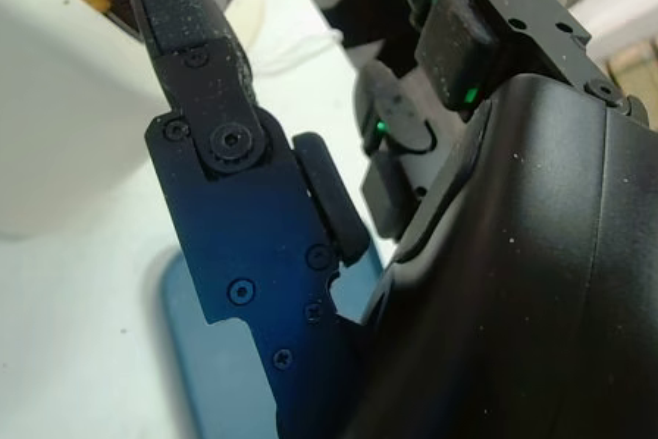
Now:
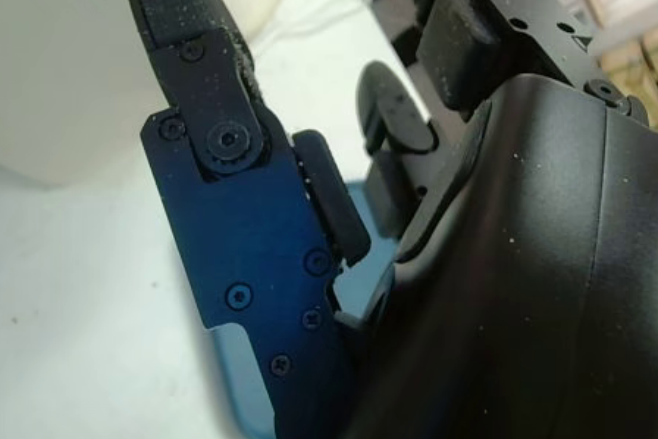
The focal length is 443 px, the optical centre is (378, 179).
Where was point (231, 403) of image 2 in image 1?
out of view
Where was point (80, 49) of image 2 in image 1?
[46, 115]
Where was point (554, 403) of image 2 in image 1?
on the gripper
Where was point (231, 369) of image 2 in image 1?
[202, 412]
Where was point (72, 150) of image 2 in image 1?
[40, 204]
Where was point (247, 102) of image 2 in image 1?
on the gripper
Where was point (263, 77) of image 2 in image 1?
hidden
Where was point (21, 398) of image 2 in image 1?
out of view
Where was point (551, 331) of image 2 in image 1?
on the gripper
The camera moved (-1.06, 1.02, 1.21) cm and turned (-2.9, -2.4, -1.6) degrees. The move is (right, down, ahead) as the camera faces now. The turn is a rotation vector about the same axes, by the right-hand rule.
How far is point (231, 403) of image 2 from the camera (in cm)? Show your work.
Match in image 1: out of view, so can't triangulate
Depth ≈ 27.1 cm
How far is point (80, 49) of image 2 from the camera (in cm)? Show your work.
Match in image 1: (46, 115)
Lens distortion: small
Without the rotation = (46, 115) rotated by (2.9, 2.4, 1.6) degrees = (73, 85)
Disparity in y = 85 − 49 = 36 px
Pixels from centre = 85 − 179 = -94 px
Depth = (focal length × move down − pixels from centre × move ahead) / disparity = (443 × 1.02 − (-94) × 1.21) / 36 = (451.86 − (-113.74)) / 36 = 565.6 / 36 = 15.7 cm
